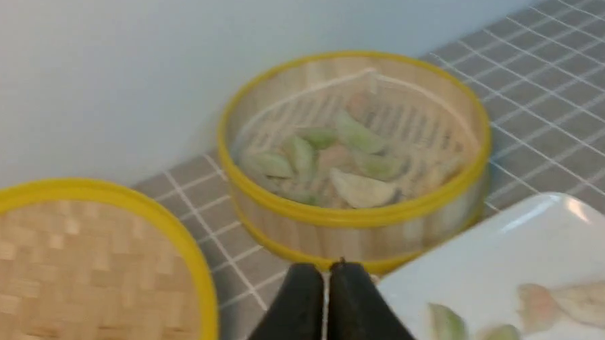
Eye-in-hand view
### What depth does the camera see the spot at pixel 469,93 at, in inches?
23.8

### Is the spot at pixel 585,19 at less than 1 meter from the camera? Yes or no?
yes

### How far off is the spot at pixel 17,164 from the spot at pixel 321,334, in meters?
0.548

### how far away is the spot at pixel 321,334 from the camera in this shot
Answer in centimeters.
9.4

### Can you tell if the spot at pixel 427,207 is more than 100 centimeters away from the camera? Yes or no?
no

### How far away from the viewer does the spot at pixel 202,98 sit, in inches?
25.5

